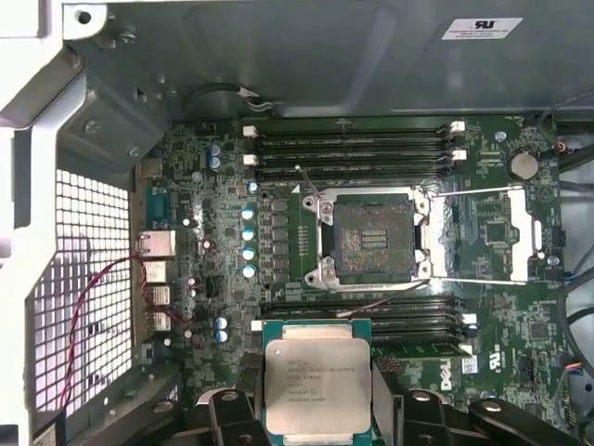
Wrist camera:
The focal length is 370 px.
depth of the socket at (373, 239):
0.270 meters.
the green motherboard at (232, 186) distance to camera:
0.273 meters.
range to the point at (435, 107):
0.265 meters.
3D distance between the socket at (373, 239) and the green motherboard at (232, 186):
0.111 meters.
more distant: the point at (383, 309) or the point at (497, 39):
The point at (383, 309).
